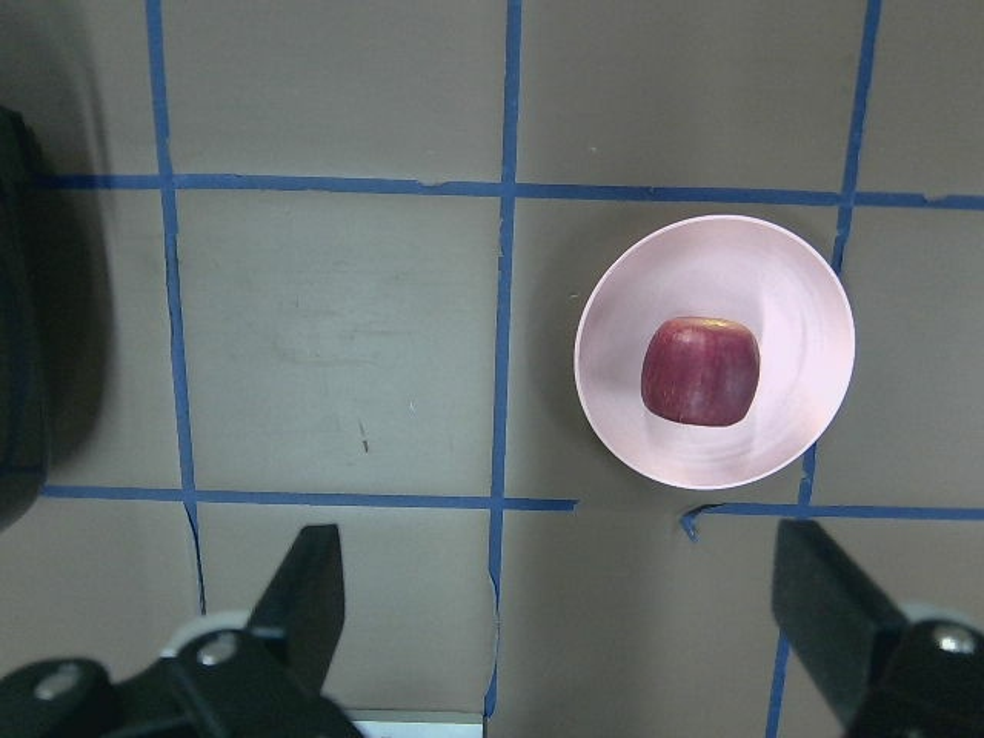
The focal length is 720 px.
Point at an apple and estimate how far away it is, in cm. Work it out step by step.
Location: (701, 360)
Endpoints: (641, 371), (758, 371)
Apparent span = 758 - 641 = 117 px
Actual span ≈ 7.4 cm
Depth = focal length · actual span / apparent span = 720 · 7.4 / 117 = 45.5 cm
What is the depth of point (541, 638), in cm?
57.9
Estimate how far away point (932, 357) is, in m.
0.53
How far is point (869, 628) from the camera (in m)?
0.11
